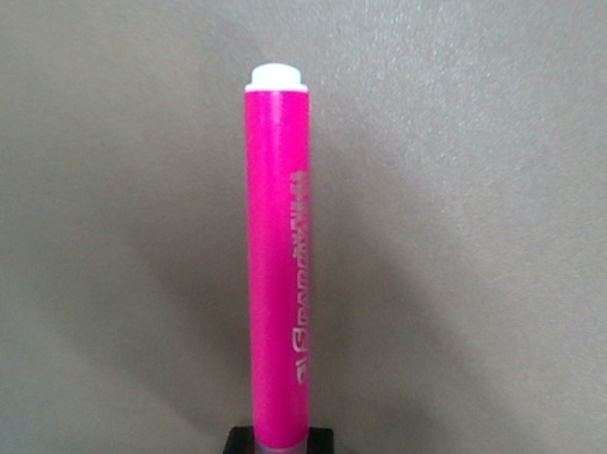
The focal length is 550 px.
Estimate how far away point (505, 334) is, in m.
0.160
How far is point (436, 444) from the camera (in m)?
0.169
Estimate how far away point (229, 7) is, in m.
0.143
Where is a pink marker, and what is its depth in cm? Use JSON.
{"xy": [276, 97], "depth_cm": 11.7}
